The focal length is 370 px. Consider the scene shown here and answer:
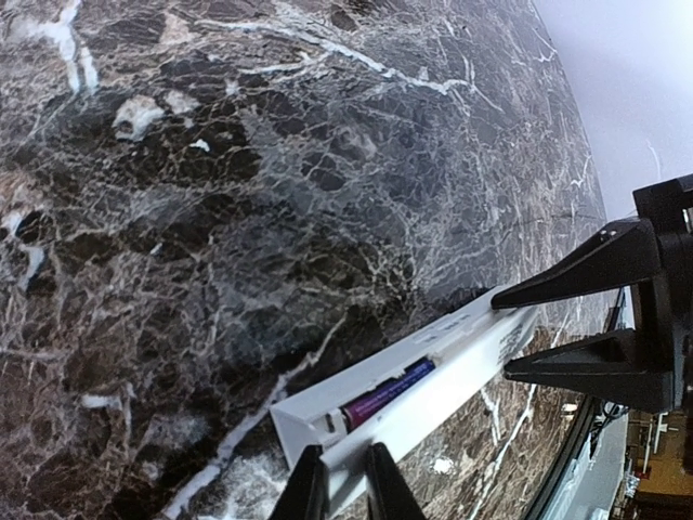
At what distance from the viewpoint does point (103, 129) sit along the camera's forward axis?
0.088 metres

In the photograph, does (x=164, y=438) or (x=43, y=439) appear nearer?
(x=43, y=439)

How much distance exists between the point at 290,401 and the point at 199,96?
0.334ft

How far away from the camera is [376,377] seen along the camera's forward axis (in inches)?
4.59

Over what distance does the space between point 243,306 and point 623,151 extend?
0.641 metres

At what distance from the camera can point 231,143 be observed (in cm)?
11.4

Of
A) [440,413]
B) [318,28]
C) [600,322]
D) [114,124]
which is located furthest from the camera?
[600,322]

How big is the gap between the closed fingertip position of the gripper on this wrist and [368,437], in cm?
0.9

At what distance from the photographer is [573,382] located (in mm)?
130

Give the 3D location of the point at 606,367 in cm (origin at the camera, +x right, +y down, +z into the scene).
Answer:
(11.2, 4.4, 12.2)

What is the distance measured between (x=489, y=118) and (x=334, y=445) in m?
0.234

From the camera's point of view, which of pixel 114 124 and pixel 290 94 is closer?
pixel 114 124

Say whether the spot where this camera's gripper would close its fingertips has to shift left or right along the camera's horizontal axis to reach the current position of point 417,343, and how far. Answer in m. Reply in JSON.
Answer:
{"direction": "right", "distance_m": 0.029}

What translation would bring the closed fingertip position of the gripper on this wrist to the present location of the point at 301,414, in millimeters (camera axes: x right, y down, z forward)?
(-13, -10, 7)

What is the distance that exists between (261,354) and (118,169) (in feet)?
0.234

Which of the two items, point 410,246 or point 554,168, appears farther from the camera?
point 554,168

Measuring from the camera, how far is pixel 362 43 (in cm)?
15.9

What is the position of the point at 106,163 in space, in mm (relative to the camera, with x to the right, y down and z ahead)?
(-65, -28, 88)

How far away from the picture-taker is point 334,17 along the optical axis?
0.489ft

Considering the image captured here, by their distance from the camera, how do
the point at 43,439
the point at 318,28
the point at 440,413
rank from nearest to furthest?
the point at 43,439
the point at 440,413
the point at 318,28

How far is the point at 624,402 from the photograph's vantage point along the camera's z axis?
0.111 meters

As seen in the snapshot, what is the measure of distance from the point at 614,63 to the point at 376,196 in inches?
22.98

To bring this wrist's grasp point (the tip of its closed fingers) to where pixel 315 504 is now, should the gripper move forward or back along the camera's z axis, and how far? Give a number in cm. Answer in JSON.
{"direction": "back", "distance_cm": 2.8}

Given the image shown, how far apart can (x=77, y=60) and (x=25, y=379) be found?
3.62 inches

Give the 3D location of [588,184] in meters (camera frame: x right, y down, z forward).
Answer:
(0.345, -0.106, 0.424)

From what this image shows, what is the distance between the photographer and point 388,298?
0.151 metres

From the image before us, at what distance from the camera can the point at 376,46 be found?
6.49 inches
